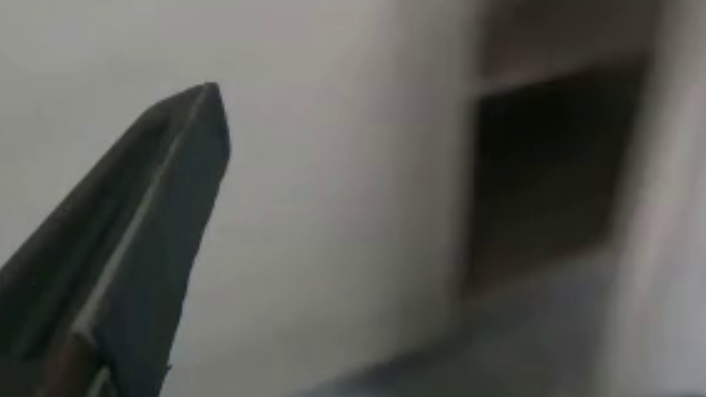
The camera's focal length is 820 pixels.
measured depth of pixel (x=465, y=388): 903 mm
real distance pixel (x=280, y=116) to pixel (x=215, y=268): 157 mm
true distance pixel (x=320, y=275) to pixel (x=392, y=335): 167 mm
